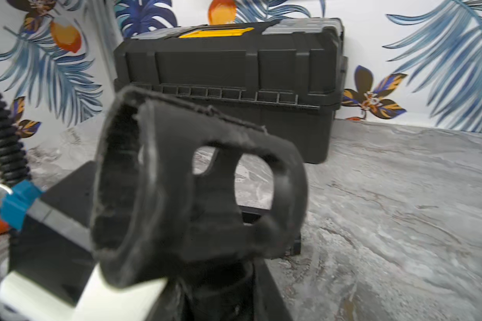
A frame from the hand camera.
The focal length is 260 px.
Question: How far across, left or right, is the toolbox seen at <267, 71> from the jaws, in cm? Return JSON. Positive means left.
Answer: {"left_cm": -6.3}

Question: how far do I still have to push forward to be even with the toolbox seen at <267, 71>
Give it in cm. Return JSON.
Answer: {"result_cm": 30.6}

